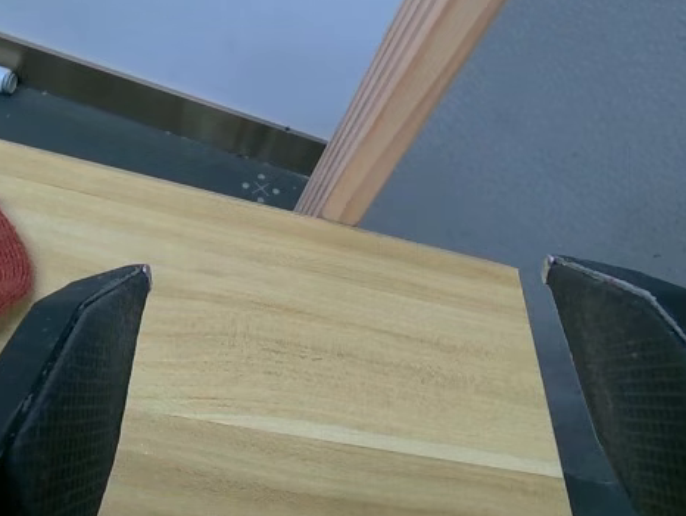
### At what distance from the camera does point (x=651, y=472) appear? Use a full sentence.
Point (x=651, y=472) has a depth from the camera of 81mm.

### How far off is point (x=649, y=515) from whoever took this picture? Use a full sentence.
In this image, the depth of point (x=649, y=515) is roughly 82mm.

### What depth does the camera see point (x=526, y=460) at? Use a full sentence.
From the look of it, point (x=526, y=460) is 210mm from the camera.

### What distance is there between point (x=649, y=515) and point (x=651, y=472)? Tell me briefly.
Straight-line distance, point (x=649, y=515) to point (x=651, y=472): 6mm.

